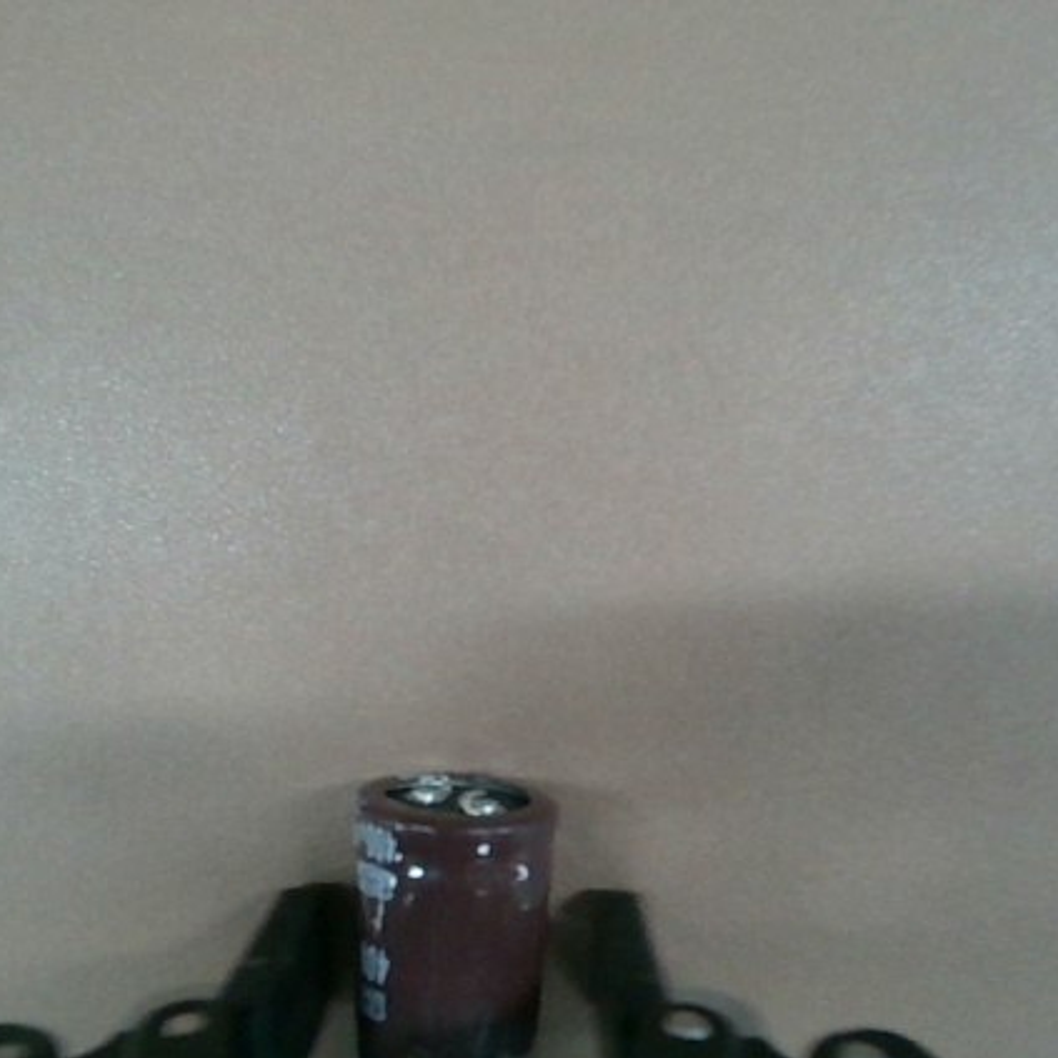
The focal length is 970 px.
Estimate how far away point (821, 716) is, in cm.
15.3
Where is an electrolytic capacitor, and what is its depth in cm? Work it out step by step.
Position in the image: (453, 849)
Opposite edges: (359, 985), (539, 992)
Apparent size = √((539 - 359)² + (992 - 985)²) = 180 px
Physical size ≈ 2.5 cm
Depth = focal length · physical size / apparent size = 970 · 2.5 / 180 = 13.5 cm
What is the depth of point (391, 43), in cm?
15.1
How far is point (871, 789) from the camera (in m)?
0.15
